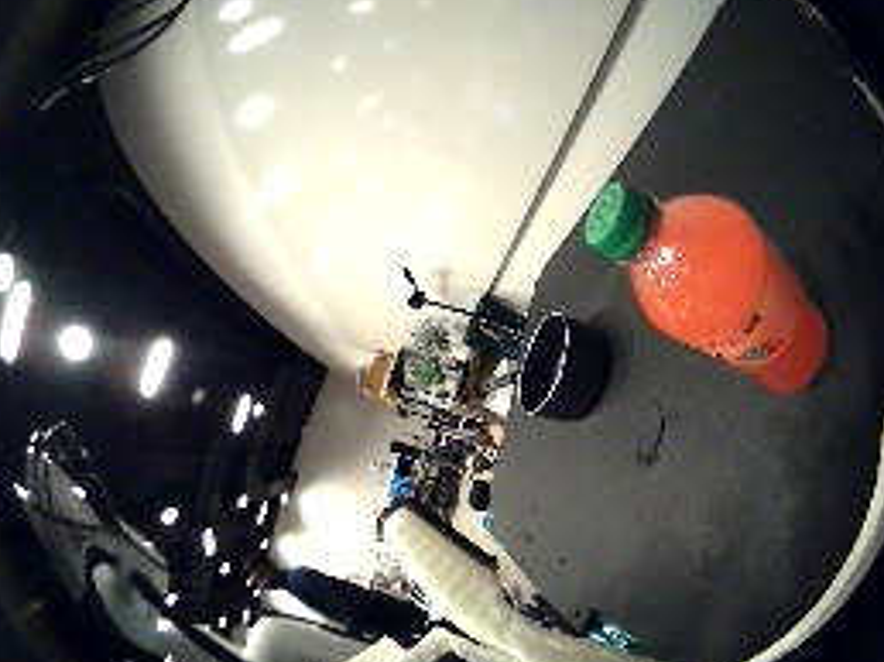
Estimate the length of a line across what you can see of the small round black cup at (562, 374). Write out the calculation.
Real size ≈ 16.0 cm
Endpoints: (549, 416), (579, 325)
Size in pixels = √((579 - 549)² + (416 - 325)²) = 96 px
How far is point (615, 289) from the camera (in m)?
0.46
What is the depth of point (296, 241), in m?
1.44
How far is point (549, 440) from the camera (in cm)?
51.7
